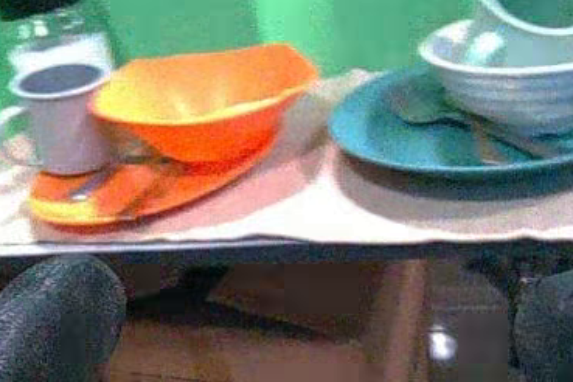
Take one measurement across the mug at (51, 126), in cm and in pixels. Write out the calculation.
Physical size ~ 9.6 cm
Endpoints: (46, 66), (55, 173)
Size in the image = sqrt((55 - 46)**2 + (173 - 66)**2) = 107 px
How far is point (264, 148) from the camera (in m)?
0.483
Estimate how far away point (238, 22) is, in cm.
64.6
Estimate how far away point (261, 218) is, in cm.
42.4
